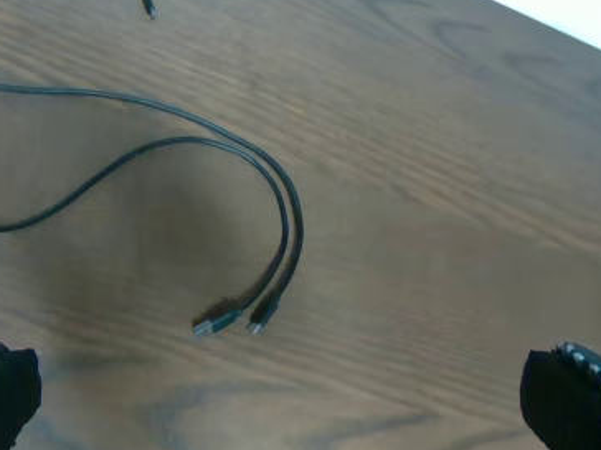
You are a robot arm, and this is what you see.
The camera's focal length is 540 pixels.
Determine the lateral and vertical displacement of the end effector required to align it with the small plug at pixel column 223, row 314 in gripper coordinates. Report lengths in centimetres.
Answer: It's 4.3 cm to the left and 17.5 cm down.
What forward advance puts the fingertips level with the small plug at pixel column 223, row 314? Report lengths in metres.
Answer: Roughly 0.228 m ahead of the tips.
